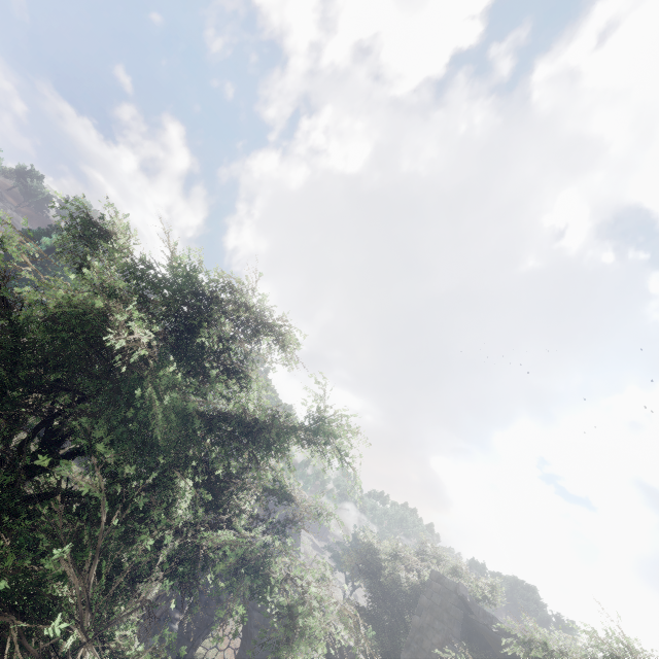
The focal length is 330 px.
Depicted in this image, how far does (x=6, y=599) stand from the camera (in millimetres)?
1947

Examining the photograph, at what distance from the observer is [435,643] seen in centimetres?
1390

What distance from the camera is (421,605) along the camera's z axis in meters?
15.4

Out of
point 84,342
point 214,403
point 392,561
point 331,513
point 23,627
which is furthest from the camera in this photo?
point 392,561

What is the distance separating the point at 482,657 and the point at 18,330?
21050 millimetres

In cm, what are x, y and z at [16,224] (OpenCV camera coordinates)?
(-7113, -2379, 7500)

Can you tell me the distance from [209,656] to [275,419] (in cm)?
1785

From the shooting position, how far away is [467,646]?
15.2 metres

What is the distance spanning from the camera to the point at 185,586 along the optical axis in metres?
4.31

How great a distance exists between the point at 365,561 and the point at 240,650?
9.97 m

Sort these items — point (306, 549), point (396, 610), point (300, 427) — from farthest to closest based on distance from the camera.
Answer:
point (306, 549) > point (396, 610) > point (300, 427)

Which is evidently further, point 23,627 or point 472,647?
point 472,647

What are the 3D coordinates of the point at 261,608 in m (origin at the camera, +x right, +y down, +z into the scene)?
(-2.54, 10.34, 12.23)

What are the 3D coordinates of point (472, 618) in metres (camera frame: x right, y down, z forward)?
(5.80, 11.74, 13.39)

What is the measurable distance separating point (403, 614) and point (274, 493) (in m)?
19.7

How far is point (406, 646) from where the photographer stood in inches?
578

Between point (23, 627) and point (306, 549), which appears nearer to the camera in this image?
point (23, 627)

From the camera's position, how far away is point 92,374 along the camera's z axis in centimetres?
399

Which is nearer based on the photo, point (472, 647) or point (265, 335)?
point (265, 335)

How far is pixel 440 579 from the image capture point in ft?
51.3

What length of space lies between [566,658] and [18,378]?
837 cm

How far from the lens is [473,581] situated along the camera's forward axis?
17406 millimetres

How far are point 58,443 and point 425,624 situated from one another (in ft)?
56.4
